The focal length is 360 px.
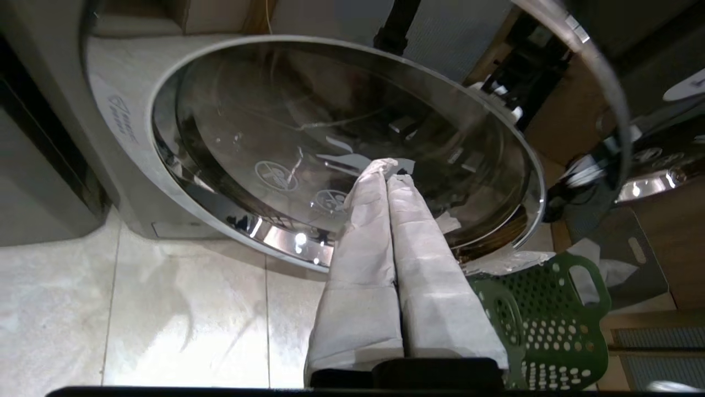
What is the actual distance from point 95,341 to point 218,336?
25.9cm

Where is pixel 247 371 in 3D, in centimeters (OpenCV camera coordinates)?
(-24.9, 40.6, 85.6)

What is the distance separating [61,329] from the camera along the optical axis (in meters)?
0.78

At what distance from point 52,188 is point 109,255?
13.60 inches

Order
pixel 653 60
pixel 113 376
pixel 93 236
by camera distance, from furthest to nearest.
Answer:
pixel 93 236, pixel 113 376, pixel 653 60

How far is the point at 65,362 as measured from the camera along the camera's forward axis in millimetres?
756

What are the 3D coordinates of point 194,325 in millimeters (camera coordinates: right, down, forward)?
(-379, 298, 863)

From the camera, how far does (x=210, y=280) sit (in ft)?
3.02

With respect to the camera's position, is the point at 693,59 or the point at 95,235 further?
the point at 95,235

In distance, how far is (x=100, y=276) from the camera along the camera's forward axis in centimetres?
84.7

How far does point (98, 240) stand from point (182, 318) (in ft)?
0.94

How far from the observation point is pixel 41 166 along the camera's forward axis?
0.52 metres

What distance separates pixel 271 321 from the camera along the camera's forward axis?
3.030 feet

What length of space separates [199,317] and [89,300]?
0.802 ft

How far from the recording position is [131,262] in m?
0.88

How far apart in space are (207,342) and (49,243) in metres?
0.44

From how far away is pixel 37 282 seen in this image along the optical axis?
0.80 metres

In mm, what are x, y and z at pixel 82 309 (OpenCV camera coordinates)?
(-612, 243, 807)

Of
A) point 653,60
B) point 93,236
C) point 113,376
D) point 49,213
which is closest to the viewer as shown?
point 653,60

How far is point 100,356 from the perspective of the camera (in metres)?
0.78

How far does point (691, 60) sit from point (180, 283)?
102.1 centimetres

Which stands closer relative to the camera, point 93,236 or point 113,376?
point 113,376

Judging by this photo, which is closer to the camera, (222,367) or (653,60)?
(653,60)
